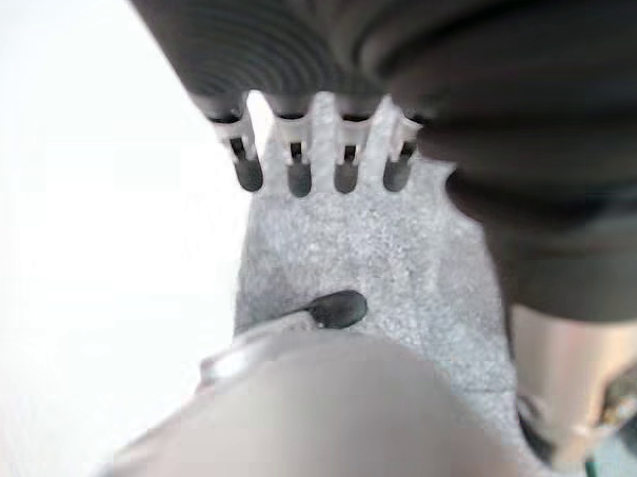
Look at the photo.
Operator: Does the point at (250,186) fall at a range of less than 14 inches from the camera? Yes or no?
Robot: yes
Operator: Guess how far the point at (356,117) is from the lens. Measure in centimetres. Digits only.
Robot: 12.7
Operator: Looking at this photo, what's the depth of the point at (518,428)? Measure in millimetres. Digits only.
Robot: 594
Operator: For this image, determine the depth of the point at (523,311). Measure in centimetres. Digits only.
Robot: 7.6
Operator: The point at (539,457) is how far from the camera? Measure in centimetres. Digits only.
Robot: 10.5
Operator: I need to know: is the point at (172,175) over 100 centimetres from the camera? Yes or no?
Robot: no
